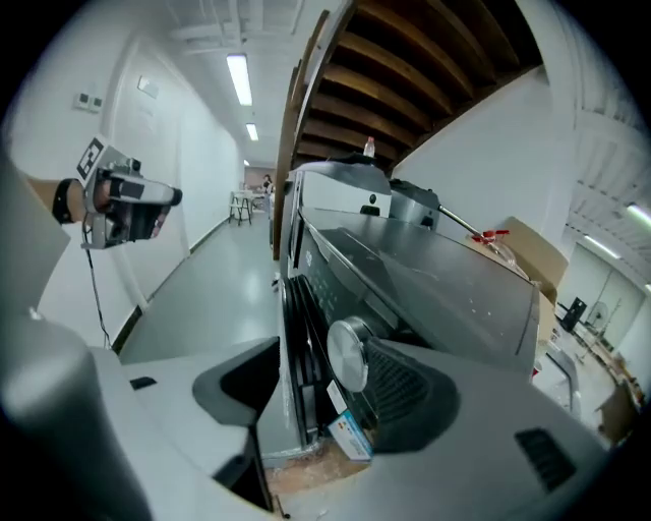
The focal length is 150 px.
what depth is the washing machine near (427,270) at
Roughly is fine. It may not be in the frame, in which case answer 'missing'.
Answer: around 15cm
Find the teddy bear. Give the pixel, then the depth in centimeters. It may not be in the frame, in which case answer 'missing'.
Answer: missing
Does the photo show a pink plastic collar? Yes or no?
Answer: no
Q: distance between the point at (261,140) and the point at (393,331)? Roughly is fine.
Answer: around 471cm
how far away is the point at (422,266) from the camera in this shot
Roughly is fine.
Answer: around 15cm
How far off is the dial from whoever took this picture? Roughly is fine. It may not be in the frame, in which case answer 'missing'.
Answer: around 12cm
